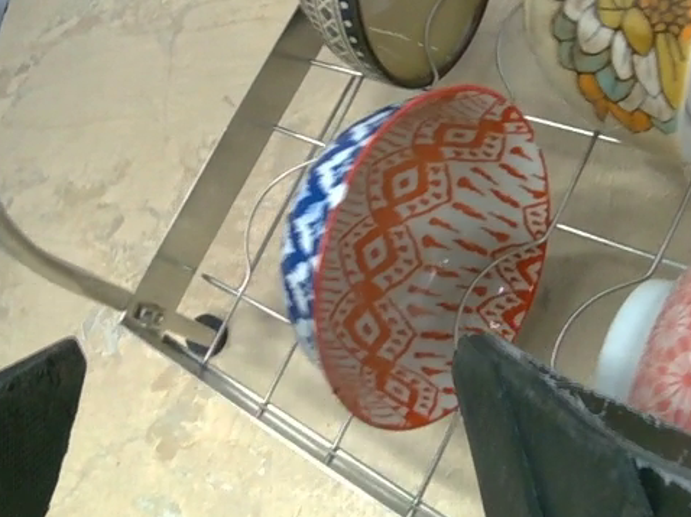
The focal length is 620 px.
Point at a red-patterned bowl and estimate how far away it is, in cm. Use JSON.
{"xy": [440, 211], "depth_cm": 22.9}
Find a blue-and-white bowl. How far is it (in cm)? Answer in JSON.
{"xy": [321, 192], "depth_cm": 18.2}
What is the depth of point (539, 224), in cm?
23.8
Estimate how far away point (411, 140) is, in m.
0.209
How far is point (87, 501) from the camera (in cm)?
34.1
